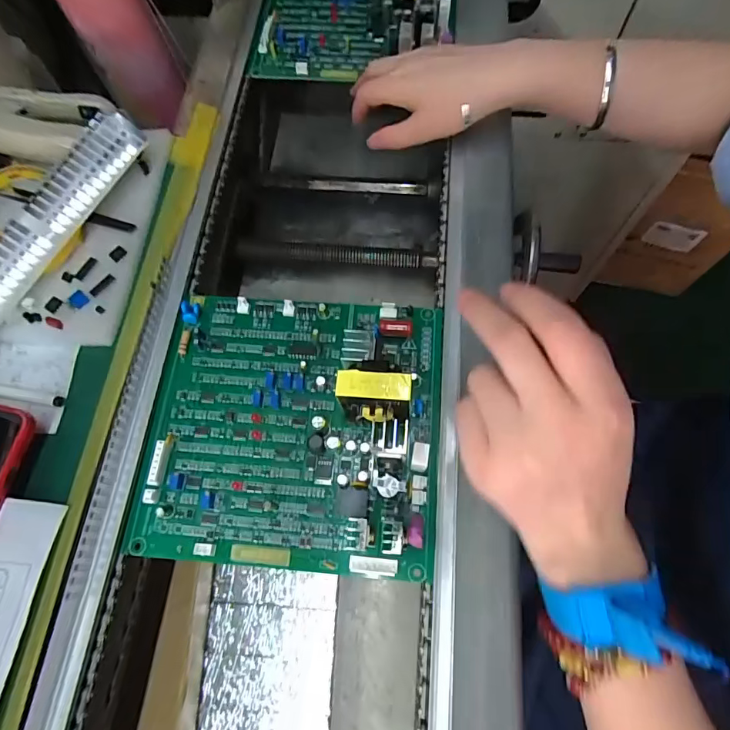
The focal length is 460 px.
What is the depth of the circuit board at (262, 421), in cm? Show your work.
Edge pixels: (139, 467), (437, 467)
True size ~ 18.4 cm
Size in the image = 437 - 139 = 298 px
Depth = focal length * true size / size in the image = 460 * 18.4 / 298 = 28.4 cm
